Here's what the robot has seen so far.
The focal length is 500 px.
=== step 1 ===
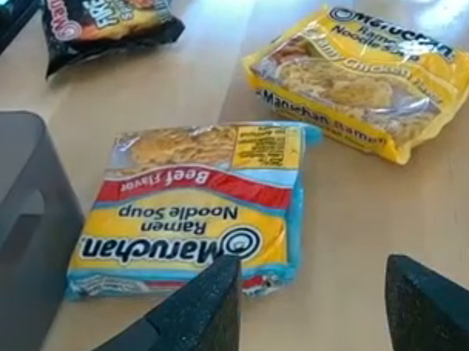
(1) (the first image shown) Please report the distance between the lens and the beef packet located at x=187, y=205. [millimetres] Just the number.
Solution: 281
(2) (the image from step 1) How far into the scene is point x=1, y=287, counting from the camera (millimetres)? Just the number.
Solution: 237
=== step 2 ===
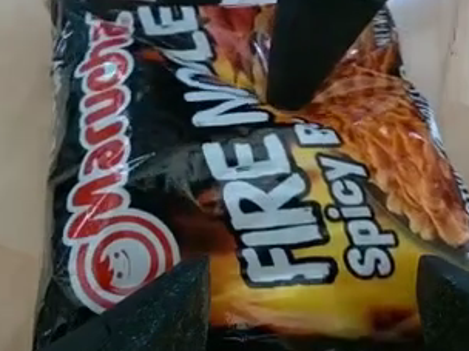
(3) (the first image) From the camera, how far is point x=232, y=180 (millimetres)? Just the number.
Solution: 283
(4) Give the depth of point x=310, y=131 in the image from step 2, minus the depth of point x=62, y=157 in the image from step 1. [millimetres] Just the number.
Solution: -245
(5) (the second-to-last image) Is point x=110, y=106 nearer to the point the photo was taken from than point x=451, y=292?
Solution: No.
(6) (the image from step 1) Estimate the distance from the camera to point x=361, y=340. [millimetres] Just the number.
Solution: 240
